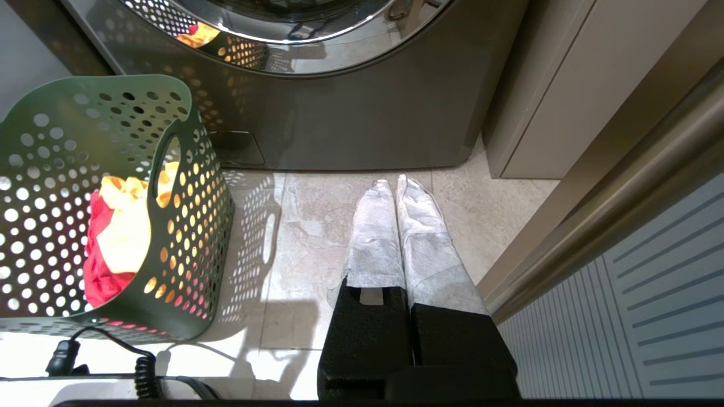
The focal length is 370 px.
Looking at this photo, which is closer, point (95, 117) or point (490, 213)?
point (95, 117)

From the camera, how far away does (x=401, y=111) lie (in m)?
0.668

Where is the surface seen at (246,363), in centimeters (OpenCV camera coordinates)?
(-20.9, 28.6, 64.8)

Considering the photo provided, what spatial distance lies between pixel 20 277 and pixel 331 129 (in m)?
0.546

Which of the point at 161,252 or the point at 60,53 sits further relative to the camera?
the point at 60,53

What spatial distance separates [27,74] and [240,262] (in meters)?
0.499

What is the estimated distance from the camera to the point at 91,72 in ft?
2.165

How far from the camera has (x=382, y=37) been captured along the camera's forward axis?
525 mm

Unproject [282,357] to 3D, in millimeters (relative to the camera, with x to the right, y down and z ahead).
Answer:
(-145, 277, 653)

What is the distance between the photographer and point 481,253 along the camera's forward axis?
74.9 centimetres

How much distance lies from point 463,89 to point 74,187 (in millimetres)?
698

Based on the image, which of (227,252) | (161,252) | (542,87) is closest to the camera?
(161,252)

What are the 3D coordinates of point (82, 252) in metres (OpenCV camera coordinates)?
(-0.501, 0.088, 0.644)

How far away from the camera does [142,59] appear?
0.595m

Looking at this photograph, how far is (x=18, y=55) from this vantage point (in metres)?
0.607

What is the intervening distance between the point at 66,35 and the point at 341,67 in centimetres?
46.6

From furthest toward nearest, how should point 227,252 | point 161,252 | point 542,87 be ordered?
point 227,252, point 542,87, point 161,252

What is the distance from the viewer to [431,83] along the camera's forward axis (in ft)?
2.002

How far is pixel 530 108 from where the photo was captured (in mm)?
636

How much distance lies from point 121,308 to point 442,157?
24.58 inches

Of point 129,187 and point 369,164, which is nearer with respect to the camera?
point 129,187

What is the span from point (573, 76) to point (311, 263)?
1.864ft

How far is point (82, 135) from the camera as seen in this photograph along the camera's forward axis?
0.638 meters
